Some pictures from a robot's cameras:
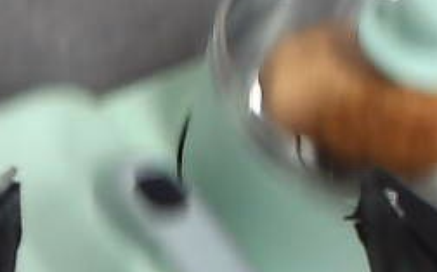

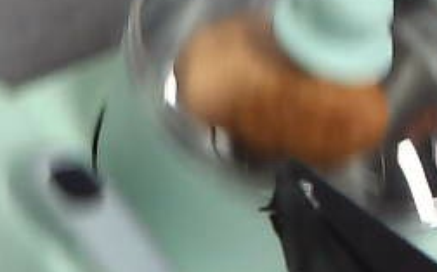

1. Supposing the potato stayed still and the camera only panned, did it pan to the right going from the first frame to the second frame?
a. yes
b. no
a
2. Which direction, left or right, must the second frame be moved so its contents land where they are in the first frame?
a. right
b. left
a
